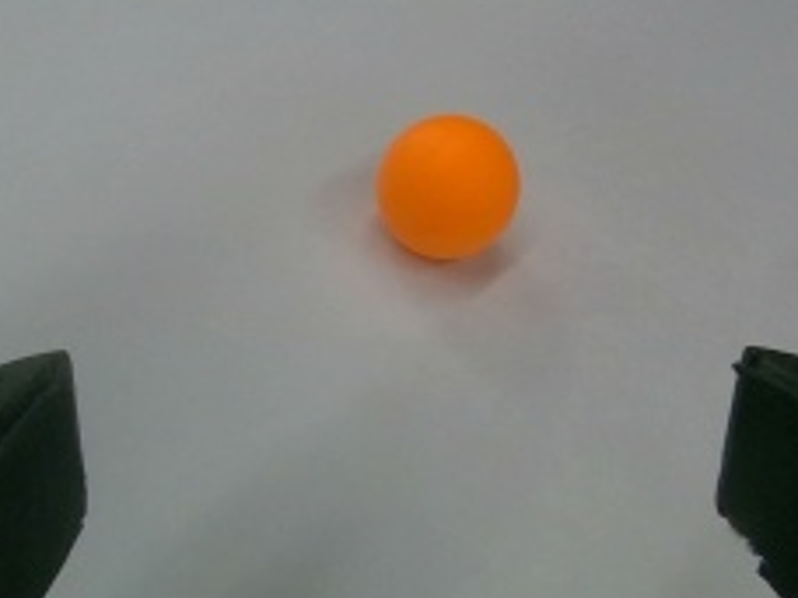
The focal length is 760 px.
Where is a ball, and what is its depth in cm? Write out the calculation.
Pixel: (446, 187)
Endpoints: (448, 113), (448, 260)
Apparent span = 260 - 113 = 147 px
True span ≈ 3.9 cm
Distance from the camera = focal length * true span / apparent span = 760 * 3.9 / 147 = 20.2 cm
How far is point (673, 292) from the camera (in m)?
0.23
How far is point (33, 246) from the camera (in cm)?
20.1
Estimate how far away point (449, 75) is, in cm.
28.3
